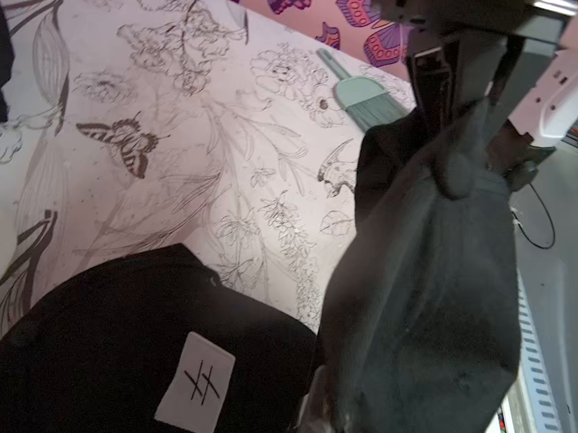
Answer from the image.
**Question:** distance camera pixel <405, 205>
[centimeters]
**Answer:** Depth: 9.9 cm.

**Question:** Compare the depth of pixel <190, 110> and pixel <54, 352>. Which is farther?
**Answer:** Pixel <190, 110> is the more distant one.

**Question:** Looking at this photo, what's the depth of pixel <137, 170> in centimeters?
**Answer:** Estimated at 38.1 cm.

**Question:** Not the pixel distance, the real one: how far is pixel <405, 205> from pixel <396, 88> in centimeters?
**Answer:** Estimated: 58.2 cm.

**Question:** depth from camera for pixel <92, 311>
[centimeters]
**Answer:** Close to 23.2 cm.

